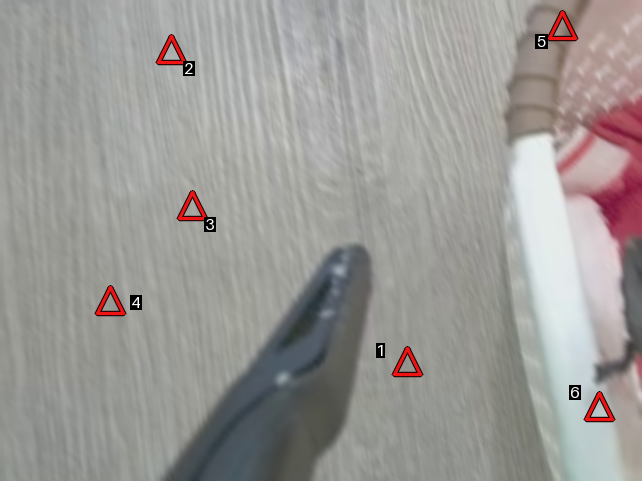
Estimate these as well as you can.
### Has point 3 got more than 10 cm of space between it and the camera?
Yes.

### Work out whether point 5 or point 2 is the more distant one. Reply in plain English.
Between point 5 and point 2, the more distant from the lens is point 2.

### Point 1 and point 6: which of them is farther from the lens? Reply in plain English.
In this photo, of point 1 and point 6, the more distant one is point 1.

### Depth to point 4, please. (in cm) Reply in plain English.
Point 4 sits 29.1 cm from the camera.

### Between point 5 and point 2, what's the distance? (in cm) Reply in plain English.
Taking depth into account, point 5 and point 2 are 21.0 cm apart.

